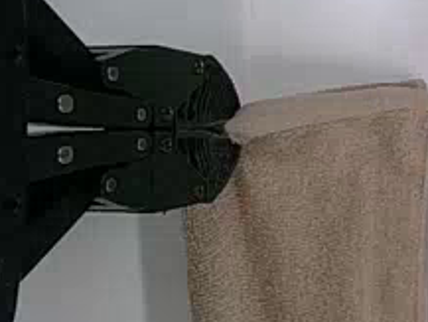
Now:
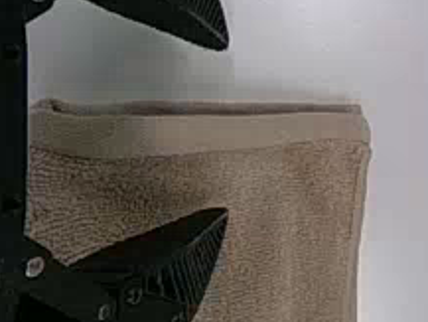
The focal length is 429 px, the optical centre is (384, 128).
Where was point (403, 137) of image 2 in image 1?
out of view
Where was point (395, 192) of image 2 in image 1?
out of view
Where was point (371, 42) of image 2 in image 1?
out of view
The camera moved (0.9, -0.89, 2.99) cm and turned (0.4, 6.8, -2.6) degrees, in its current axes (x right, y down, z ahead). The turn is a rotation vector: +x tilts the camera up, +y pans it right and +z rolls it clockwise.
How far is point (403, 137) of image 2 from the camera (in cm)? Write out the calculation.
Match in image 1: out of view, so can't triangulate
Estimated depth ≈ 29.4 cm
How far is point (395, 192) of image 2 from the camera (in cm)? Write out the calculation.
Match in image 1: out of view, so can't triangulate
Estimated depth ≈ 29.4 cm
